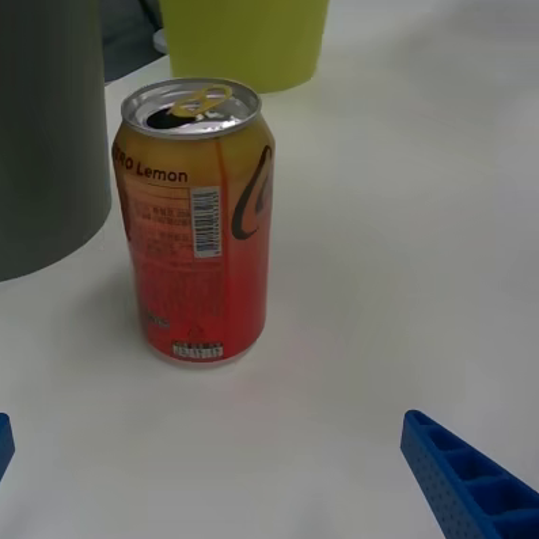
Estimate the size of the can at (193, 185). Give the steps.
True span ≈ 12.8 cm
Endpoints: (193, 79), (193, 363)
Apparent span = 363 - 79 = 284 px
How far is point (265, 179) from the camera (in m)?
0.209
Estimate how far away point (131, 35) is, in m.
2.938
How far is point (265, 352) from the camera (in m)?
0.269
